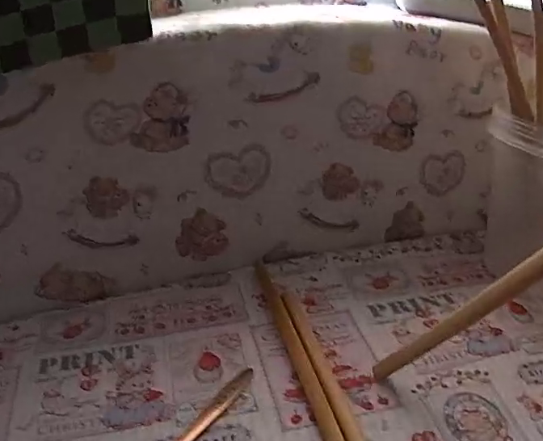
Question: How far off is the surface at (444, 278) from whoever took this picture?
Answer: approx. 11.3 inches

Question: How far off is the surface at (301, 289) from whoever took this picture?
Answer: approx. 11.0 inches

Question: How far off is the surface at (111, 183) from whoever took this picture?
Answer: approx. 9.9 inches

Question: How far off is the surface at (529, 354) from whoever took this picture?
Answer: approx. 8.8 inches

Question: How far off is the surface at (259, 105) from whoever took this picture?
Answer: approx. 10.2 inches

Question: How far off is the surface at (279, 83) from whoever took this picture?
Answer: approx. 10.1 inches

